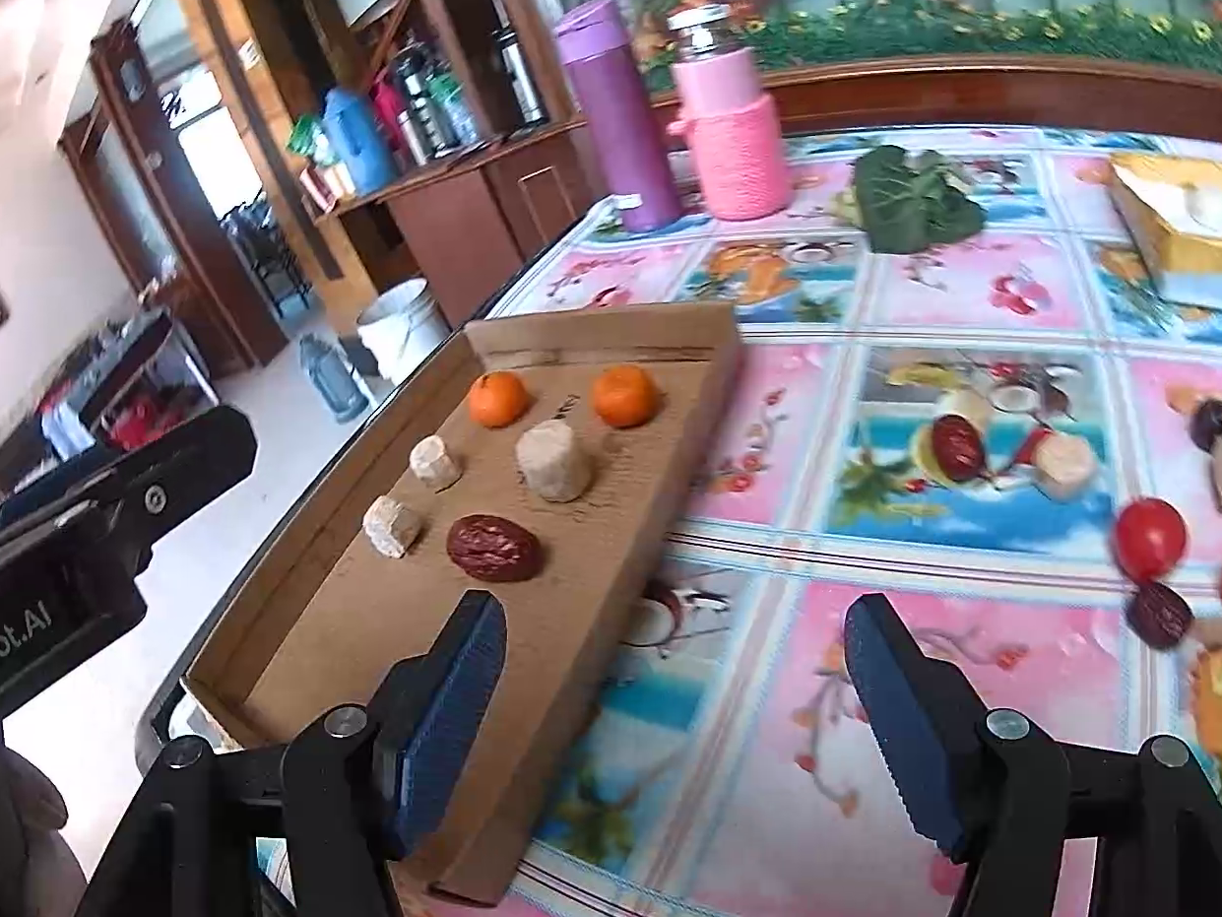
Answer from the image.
In a NumPy image array indexed as img[row, col] with row 0 at the top, is the row index of the wrinkled date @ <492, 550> smaller than that of the small orange @ <623, 398>? Answer: no
If the camera may only move in a straight line, which of the small orange @ <623, 398> or the red tomato @ <1149, 532> is the shorter trip to bump? Answer: the red tomato
Turn the image upside down: which of the small orange @ <623, 398> or the wrinkled date would now appear lower? Answer: the small orange
Of the right or left border of the picture, which does the red tomato @ <1149, 532> sit nearer to? Answer: right
Suppose one were moved onto the camera's line of sight to the other, both keeping their distances. Which of the red tomato @ <1149, 532> or the small orange @ <623, 398> would do the blocking? Answer: the red tomato
To make the wrinkled date bump the red tomato @ <1149, 532> by a sideways shove, should the shove go leftward or rightward, as the camera sees it? Answer: rightward
